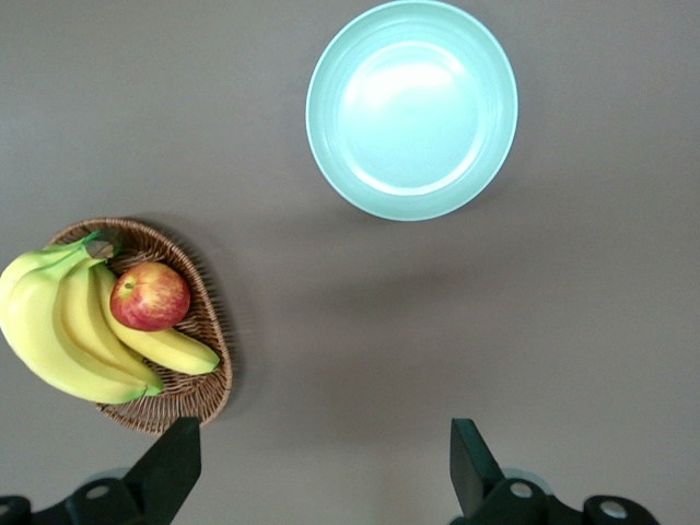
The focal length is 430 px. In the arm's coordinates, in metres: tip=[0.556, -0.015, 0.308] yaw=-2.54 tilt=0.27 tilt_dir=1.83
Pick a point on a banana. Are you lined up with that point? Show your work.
Banana: at (33, 312)
Spot straight below the gripper: (369, 226)
Gap right in the picture ≈ -0.314 m
Gap up in the picture ≈ -0.054 m
Picture right, in the arm's axes = (cos(yaw), sin(yaw)) = (cos(-2.54), sin(-2.54)) = (-0.824, -0.566)
Picture up, in the arm's axes = (-sin(yaw), cos(yaw)) = (0.566, -0.824)
Move = gap right × picture right + gap up × picture up = -0.314 × (-0.824, -0.566) + (-0.054) × (0.566, -0.824) = (0.228, 0.222) m
Goal = tip + move = (0.556, -0.015) + (0.228, 0.222) = (0.784, 0.207) m
Length of the move = √(0.228² + 0.222²) = 0.318 m
Lined up (within 0.02 m)? 0.318 ≥ 0.02, so no
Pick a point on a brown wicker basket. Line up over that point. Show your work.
Brown wicker basket: at (200, 396)
Spot straight below the gripper: (369, 226)
Gap right in the picture ≈ -0.213 m
Gap up in the picture ≈ -0.214 m
Picture right, in the arm's axes = (cos(yaw), sin(yaw)) = (cos(-2.54), sin(-2.54)) = (-0.824, -0.566)
Picture up, in the arm's axes = (-sin(yaw), cos(yaw)) = (0.566, -0.824)
Move = gap right × picture right + gap up × picture up = -0.213 × (-0.824, -0.566) + (-0.214) × (0.566, -0.824) = (0.054, 0.297) m
Goal = tip + move = (0.556, -0.015) + (0.054, 0.297) = (0.610, 0.282) m
Length of the move = √(0.054² + 0.297²) = 0.302 m
Already lined up (within 0.02 m)? 0.302 ≥ 0.02, so no
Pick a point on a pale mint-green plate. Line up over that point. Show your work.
Pale mint-green plate: at (411, 98)
Spot straight below the gripper: (369, 226)
Gap right in the picture ≈ 0.041 m
Gap up in the picture ≈ 0.129 m
Picture right, in the arm's axes = (cos(yaw), sin(yaw)) = (cos(-2.54), sin(-2.54)) = (-0.824, -0.566)
Picture up, in the arm's axes = (-sin(yaw), cos(yaw)) = (0.566, -0.824)
Move = gap right × picture right + gap up × picture up = 0.041 × (-0.824, -0.566) + 0.129 × (0.566, -0.824) = (0.039, -0.130) m
Goal = tip + move = (0.556, -0.015) + (0.039, -0.130) = (0.595, -0.145) m
Length of the move = √(0.039² + (-0.130)²) = 0.136 m
Already lined up (within 0.02 m)? 0.136 ≥ 0.02, so no
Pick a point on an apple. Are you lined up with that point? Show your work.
Apple: at (149, 301)
Spot straight below the gripper: (369, 226)
Gap right in the picture ≈ -0.220 m
Gap up in the picture ≈ -0.057 m
Picture right, in the arm's axes = (cos(yaw), sin(yaw)) = (cos(-2.54), sin(-2.54)) = (-0.824, -0.566)
Picture up, in the arm's axes = (-sin(yaw), cos(yaw)) = (0.566, -0.824)
Move = gap right × picture right + gap up × picture up = -0.220 × (-0.824, -0.566) + (-0.057) × (0.566, -0.824) = (0.149, 0.171) m
Goal = tip + move = (0.556, -0.015) + (0.149, 0.171) = (0.705, 0.156) m
Length of the move = √(0.149² + 0.171²) = 0.227 m
Lined up (within 0.02 m)? 0.227 ≥ 0.02, so no
